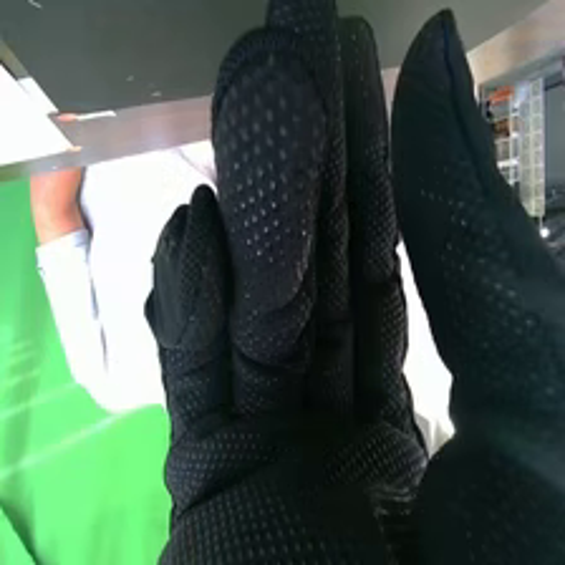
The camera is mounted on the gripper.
Which lies at a shorter distance from the camera: the spot at pixel (84, 185) or the spot at pixel (1, 223)?
=> The spot at pixel (84, 185).
Which lies at a shorter distance from the camera: the spot at pixel (157, 109) or the spot at pixel (190, 177)?
=> The spot at pixel (157, 109).
Which lies at a shorter distance from the camera: the spot at pixel (81, 195) or the spot at pixel (112, 134)?
=> The spot at pixel (112, 134).
What is the distance between the camera and the spot at pixel (150, 54)? No need to be exact.
=> 171 millimeters.
For the log: distance between the spot at pixel (1, 223) and the spot at pixel (157, 109)? No need to be exact.
=> 1051 millimeters.
I'd like to know the distance between the spot at pixel (150, 54) and the spot at pixel (112, 134). No need to be exact.
=> 122 millimeters.
